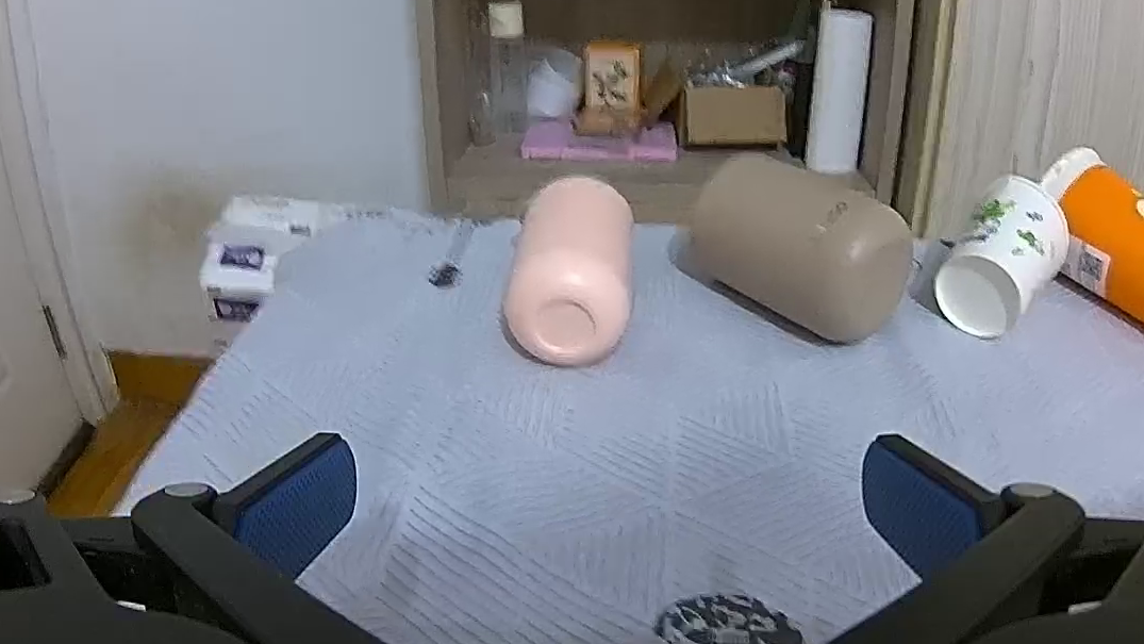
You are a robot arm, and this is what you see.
From end to end, how long is the taupe cup at (805,249)?

about 4.8 in

Say which is nearer to the lens: the cloth-covered table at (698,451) or the orange cup at (1140,260).

the cloth-covered table

Determine the physical width of the taupe cup at (805,249).

about 3.2 in

What does the pink cup at (570,273) measure across?

about 2.2 in

distance from camera to the taupe cup at (805,249)?

about 15.0 in

